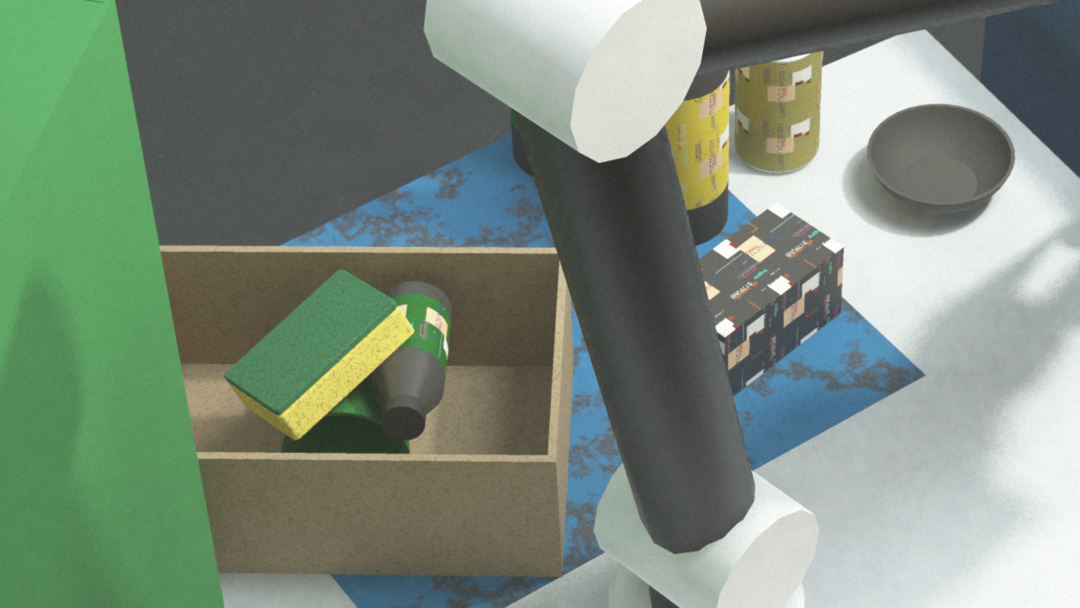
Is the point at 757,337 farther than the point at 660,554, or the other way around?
the point at 757,337

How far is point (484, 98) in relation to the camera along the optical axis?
335.0 centimetres

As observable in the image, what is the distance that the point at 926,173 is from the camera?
2368mm

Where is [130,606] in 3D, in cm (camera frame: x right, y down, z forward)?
(-24.8, 18.3, 185.9)

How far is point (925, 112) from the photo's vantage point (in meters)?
2.38

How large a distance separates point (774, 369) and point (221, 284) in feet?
1.33

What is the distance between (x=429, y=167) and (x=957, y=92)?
953 mm

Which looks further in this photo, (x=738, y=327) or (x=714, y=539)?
(x=738, y=327)

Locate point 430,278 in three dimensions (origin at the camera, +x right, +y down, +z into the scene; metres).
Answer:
(-0.078, -0.018, 2.182)

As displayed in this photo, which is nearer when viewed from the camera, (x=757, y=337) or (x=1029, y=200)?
(x=757, y=337)

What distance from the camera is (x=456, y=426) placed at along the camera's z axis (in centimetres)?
220.6

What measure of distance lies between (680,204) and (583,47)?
0.20 meters

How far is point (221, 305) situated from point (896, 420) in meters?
0.49

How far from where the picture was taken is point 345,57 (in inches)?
134.09

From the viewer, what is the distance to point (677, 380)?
70.80 inches

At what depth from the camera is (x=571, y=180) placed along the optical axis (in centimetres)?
164.1

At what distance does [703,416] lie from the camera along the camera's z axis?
72.46 inches

